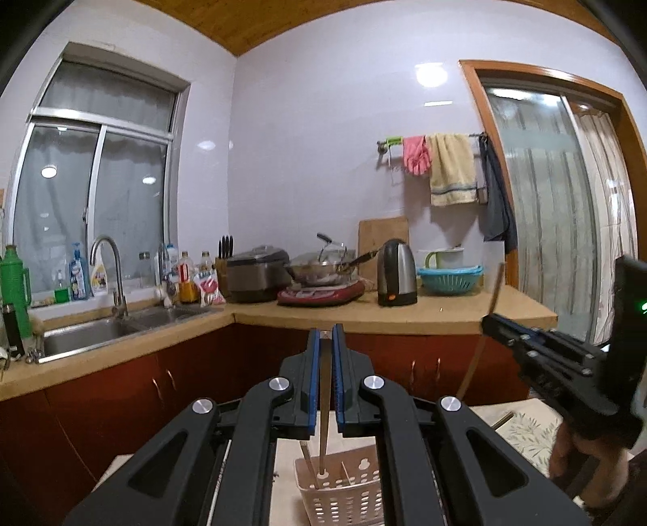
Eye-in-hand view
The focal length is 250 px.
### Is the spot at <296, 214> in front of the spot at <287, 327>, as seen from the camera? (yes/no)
no

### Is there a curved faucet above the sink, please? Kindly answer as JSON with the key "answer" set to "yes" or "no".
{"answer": "yes"}

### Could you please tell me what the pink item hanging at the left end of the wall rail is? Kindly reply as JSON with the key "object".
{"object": "rubber gloves"}

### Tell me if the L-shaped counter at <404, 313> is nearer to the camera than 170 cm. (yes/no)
yes

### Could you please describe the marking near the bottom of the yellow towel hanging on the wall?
Horizontal stripes

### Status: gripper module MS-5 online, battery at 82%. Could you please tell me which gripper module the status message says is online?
MS-5

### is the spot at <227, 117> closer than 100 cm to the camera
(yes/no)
no

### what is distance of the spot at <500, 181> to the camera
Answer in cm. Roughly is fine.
87 cm

